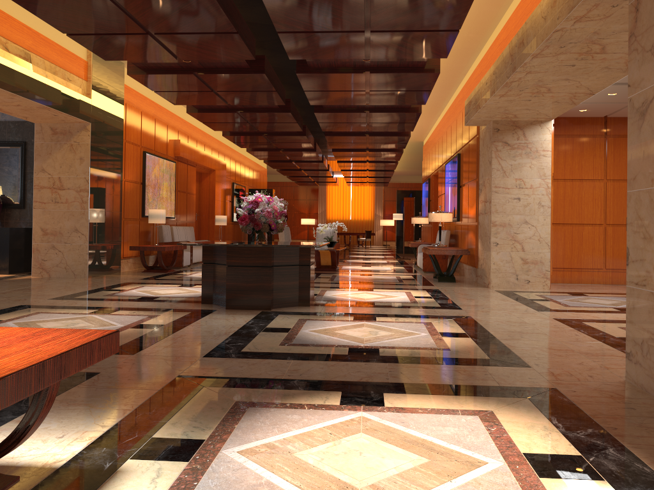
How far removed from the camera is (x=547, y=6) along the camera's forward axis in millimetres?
5260

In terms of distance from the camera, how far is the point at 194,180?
1618 cm

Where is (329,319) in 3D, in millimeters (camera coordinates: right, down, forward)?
(23, 995, 5767)

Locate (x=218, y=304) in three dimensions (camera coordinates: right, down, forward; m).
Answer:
(-1.29, 0.97, 6.71)

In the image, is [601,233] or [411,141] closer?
[601,233]

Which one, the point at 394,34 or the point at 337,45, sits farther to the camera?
the point at 337,45

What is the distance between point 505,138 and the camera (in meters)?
9.18

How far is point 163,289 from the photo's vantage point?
8.27 m

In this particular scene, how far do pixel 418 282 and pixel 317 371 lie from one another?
6507 mm

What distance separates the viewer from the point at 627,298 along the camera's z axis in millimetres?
3570

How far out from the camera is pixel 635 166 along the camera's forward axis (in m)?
3.48

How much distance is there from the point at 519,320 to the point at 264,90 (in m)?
5.86

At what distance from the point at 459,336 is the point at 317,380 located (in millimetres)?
1943

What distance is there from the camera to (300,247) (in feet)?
22.1

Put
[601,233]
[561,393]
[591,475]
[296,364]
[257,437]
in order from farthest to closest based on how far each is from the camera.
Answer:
[601,233] > [296,364] > [561,393] > [257,437] > [591,475]

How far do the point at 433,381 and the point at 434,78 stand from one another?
625 centimetres

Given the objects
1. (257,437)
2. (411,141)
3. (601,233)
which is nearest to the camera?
(257,437)

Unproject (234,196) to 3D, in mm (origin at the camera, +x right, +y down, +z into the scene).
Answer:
(-3399, -966, 20844)

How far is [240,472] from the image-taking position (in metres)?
2.14

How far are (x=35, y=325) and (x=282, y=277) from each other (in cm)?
259

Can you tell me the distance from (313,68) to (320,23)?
2.10m

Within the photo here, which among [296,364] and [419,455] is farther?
[296,364]

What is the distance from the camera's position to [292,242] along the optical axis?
723 cm
